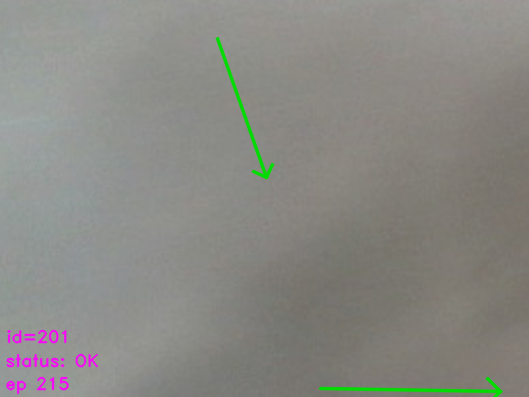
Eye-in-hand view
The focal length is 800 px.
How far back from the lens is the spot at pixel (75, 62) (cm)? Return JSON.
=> {"value_cm": 20.6}
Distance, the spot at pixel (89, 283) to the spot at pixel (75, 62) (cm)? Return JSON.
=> {"value_cm": 5.9}
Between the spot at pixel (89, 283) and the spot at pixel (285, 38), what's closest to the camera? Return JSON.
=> {"value": "spot at pixel (285, 38)"}
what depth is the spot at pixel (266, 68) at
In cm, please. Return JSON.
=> {"value_cm": 19.8}
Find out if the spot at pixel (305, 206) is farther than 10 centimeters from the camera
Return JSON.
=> {"value": true}
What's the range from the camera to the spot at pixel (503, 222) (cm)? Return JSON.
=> {"value_cm": 20.0}
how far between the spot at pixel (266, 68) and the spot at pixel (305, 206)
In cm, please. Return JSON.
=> {"value_cm": 3.6}
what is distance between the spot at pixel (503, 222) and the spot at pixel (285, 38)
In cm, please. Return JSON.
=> {"value_cm": 7.2}
